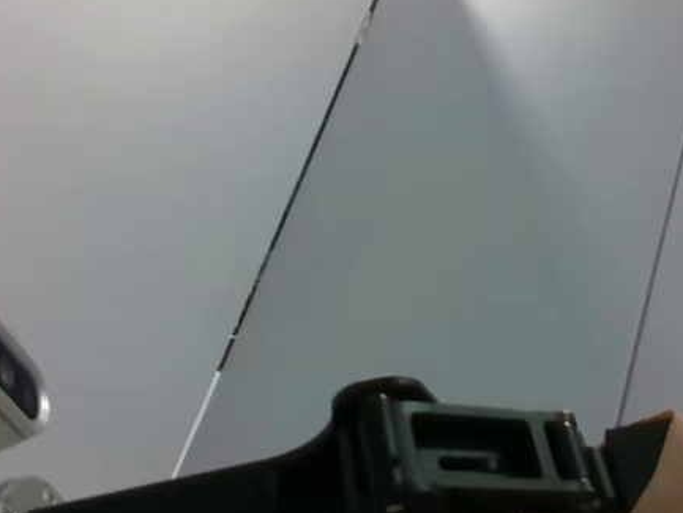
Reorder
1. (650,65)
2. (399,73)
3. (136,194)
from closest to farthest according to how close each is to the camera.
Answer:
(650,65)
(136,194)
(399,73)

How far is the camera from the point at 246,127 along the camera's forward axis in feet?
3.011

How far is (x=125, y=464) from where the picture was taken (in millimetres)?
798

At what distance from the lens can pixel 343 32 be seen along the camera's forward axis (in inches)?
40.14

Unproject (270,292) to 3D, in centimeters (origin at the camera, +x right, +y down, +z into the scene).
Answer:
(-6.6, 3.4, 88.8)

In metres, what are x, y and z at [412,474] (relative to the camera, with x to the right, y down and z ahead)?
(0.012, 0.037, 0.162)

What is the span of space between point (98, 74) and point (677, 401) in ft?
1.754

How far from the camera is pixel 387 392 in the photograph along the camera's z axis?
170 millimetres

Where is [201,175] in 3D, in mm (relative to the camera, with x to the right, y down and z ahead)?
(-126, -72, 876)

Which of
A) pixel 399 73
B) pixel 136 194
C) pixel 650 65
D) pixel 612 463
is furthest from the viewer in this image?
pixel 399 73

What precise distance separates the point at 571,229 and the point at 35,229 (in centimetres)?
41.3

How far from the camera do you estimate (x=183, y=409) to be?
0.840 m

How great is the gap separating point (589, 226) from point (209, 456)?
1.229 feet

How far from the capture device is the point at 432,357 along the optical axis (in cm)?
70.6

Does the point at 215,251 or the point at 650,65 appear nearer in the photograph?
the point at 650,65

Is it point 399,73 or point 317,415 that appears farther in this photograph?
point 399,73

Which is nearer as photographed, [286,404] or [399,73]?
[286,404]

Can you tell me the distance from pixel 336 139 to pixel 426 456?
80.7 centimetres

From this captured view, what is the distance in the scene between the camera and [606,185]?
2.250 ft

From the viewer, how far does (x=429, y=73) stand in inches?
35.96

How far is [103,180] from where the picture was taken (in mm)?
811

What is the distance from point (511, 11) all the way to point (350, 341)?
34.6 cm

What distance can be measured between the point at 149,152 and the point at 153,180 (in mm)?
25
